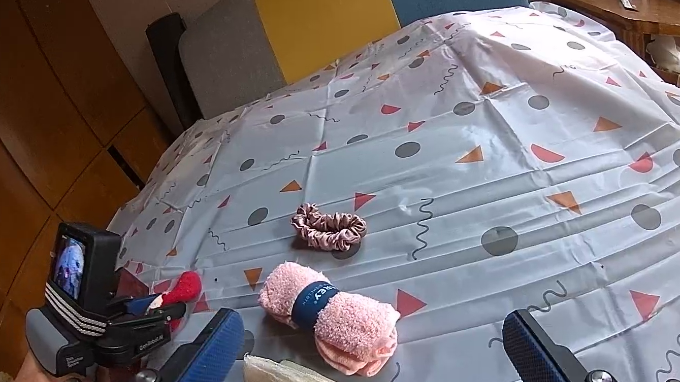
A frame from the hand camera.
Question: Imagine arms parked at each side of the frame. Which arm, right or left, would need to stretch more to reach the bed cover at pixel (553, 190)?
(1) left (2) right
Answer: (1) left

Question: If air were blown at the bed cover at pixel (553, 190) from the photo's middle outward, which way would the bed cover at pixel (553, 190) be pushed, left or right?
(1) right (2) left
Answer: (1) right

